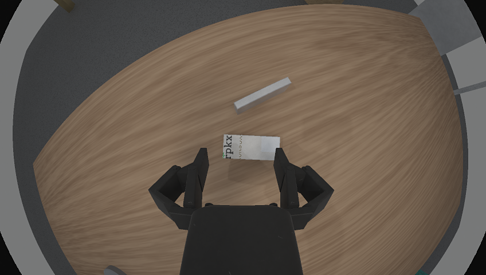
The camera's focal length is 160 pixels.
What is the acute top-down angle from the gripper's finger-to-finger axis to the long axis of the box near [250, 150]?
~3 degrees.
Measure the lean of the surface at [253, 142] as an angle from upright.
~90 degrees.
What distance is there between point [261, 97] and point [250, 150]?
~6.9 centimeters.
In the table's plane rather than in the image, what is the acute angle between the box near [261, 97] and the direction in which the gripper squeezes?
~28 degrees.
